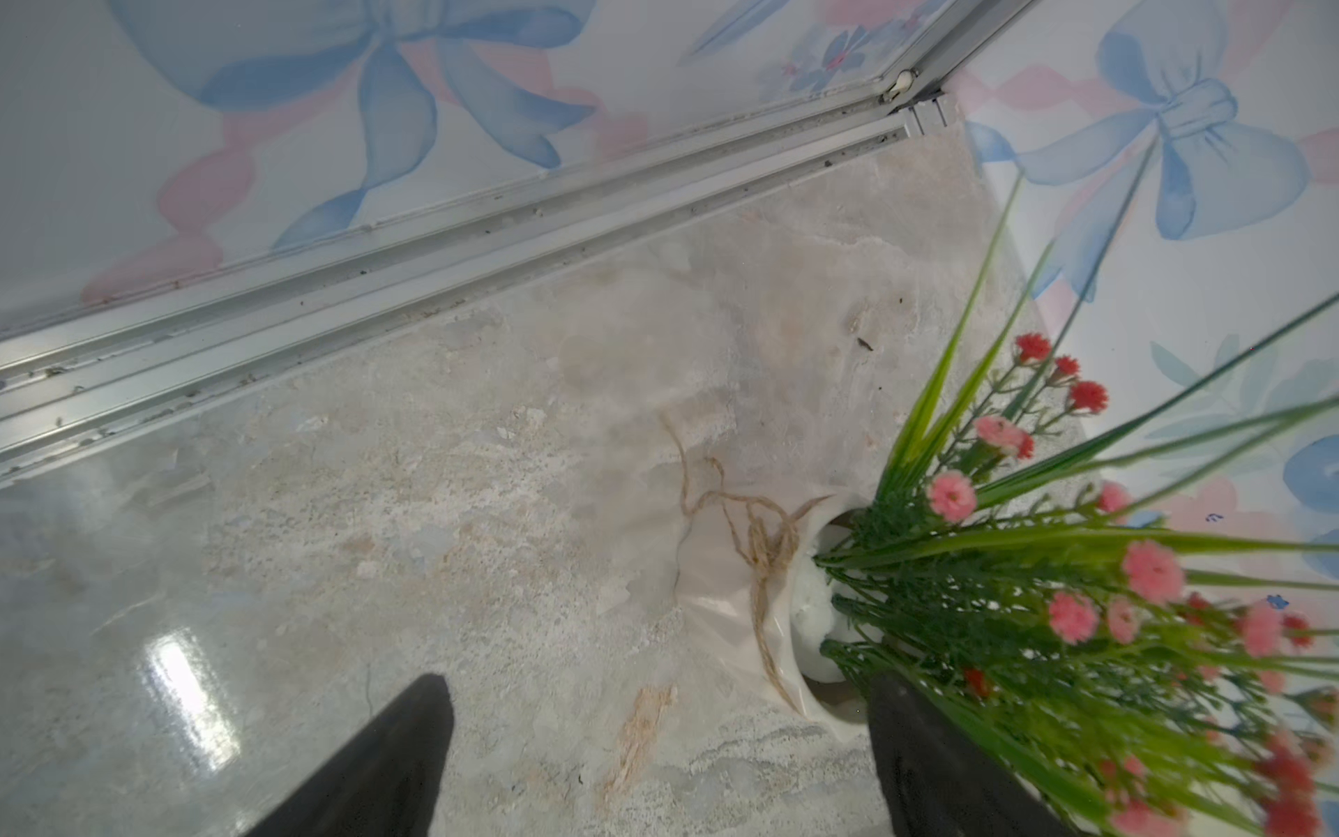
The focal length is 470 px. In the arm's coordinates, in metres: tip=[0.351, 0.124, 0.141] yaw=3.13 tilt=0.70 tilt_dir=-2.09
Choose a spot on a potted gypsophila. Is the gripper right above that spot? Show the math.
Potted gypsophila: pixel (973, 582)
Spot straight below the gripper: (554, 582)
Gap right in the picture: about 0.092 m
Gap up in the picture: about 0.014 m
Picture right, in the arm's axes = (cos(yaw), sin(yaw)) = (cos(3.13), sin(3.13)) = (-1.000, 0.012)
Picture up, in the arm's axes = (-sin(yaw), cos(yaw)) = (-0.012, -1.000)
Move = gap right * picture right + gap up * picture up = 0.092 * (-1.000, 0.012) + 0.014 * (-0.012, -1.000) = (-0.092, -0.013) m
Target = tip + move = (0.351, 0.124) + (-0.092, -0.013) = (0.259, 0.111) m
Length of the move = sqrt((-0.092)^2 + (-0.013)^2) = 0.093 m
Lined up (within 0.02 m)? 0.093 >= 0.02, so no
